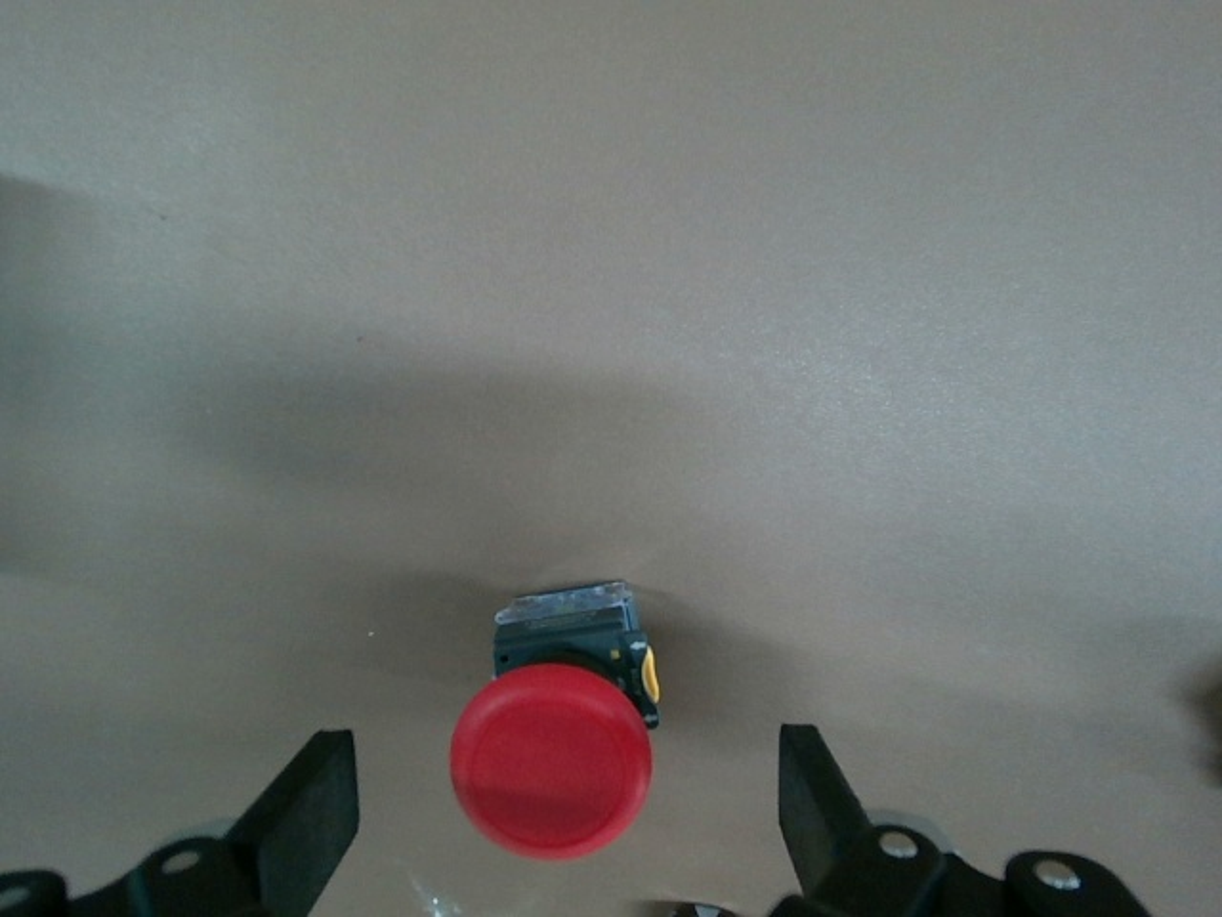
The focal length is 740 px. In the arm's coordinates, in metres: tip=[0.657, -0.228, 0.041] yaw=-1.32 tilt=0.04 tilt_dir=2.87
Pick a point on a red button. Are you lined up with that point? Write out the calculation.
Red button: at (548, 749)
Where the gripper would land: (570, 746)
Gap right in the picture ≈ -0.002 m
Gap up in the picture ≈ 0.013 m
Picture right, in the arm's axes = (cos(yaw), sin(yaw)) = (cos(-1.32), sin(-1.32)) = (0.248, -0.969)
Picture up, in the arm's axes = (-sin(yaw), cos(yaw)) = (0.969, 0.248)
Move = gap right · picture right + gap up · picture up = -0.002 · (0.248, -0.969) + 0.013 · (0.969, 0.248) = (0.012, 0.005) m
Goal = tip + move = (0.657, -0.228) + (0.012, 0.005) = (0.669, -0.223) m
Distance to move = √(0.012² + 0.005²) = 0.013 m
Lined up (within 0.02 m)? 0.013 < 0.02, so yes
